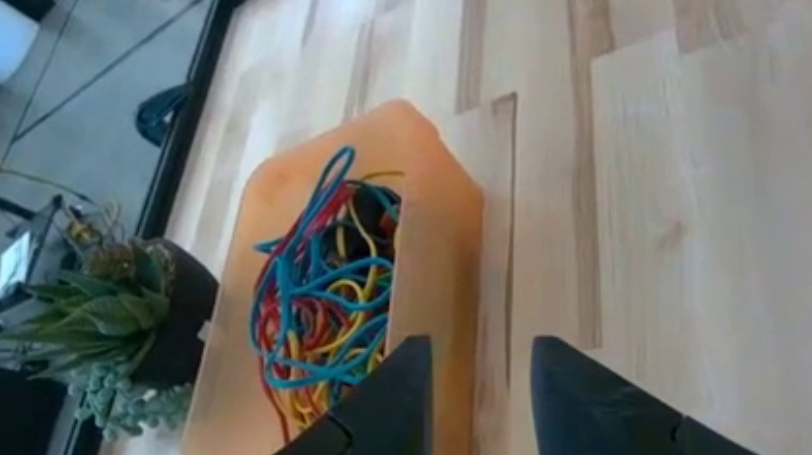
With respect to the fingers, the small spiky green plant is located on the left.
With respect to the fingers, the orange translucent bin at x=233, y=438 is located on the left.
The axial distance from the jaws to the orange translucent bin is seventeen centimetres.
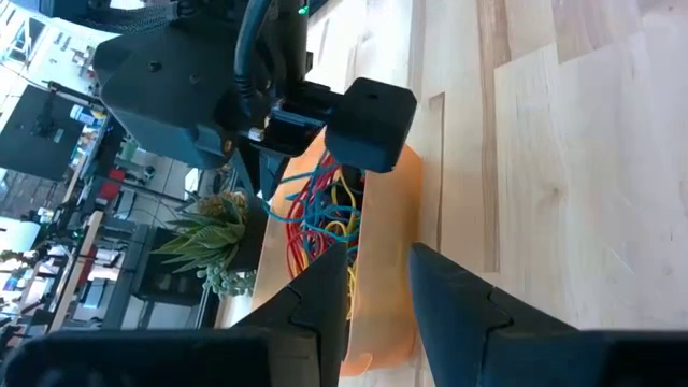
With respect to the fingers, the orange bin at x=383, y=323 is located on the right.
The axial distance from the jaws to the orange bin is eight centimetres.
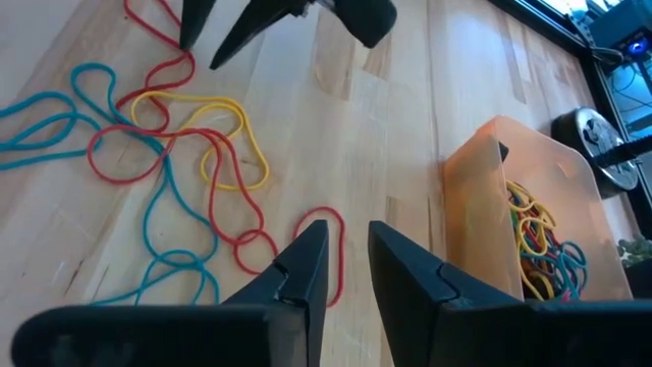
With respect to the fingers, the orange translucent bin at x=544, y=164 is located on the right.
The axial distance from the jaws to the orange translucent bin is twenty-one centimetres.
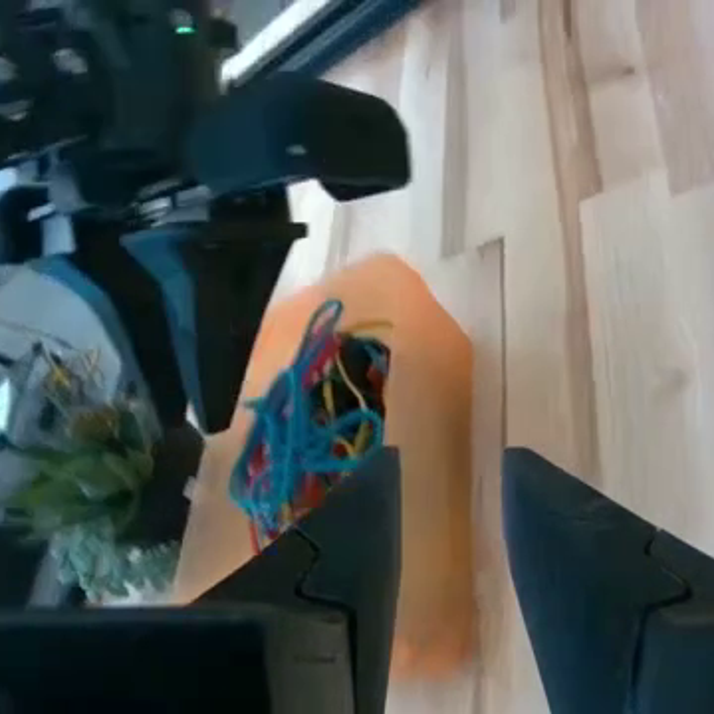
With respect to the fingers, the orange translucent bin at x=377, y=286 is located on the left.
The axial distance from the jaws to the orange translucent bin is twenty-one centimetres.
